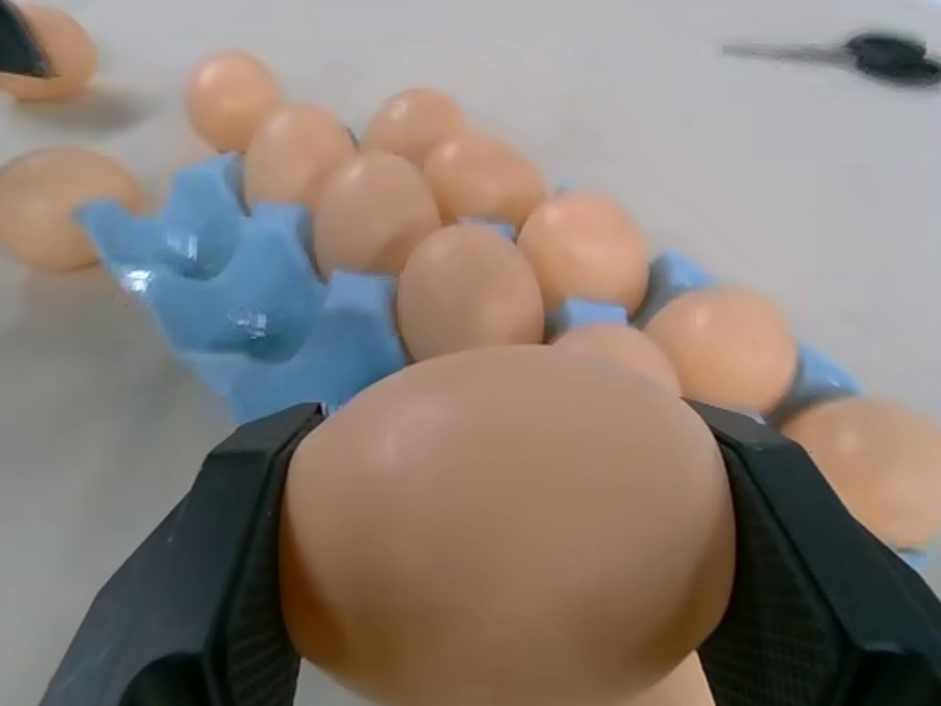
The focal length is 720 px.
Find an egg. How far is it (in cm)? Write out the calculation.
Location: (506, 530)
Edge pixels: (281, 582), (728, 491)
Size in pixels = √((728 - 281)² + (582 - 491)²) = 456 px
Actual size ≈ 4.7 cm
Distance = focal length × actual size / size in pixels = 720 × 4.7 / 456 = 7.4 cm
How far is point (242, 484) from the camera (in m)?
0.073
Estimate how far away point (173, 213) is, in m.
0.252
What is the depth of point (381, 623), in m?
0.069
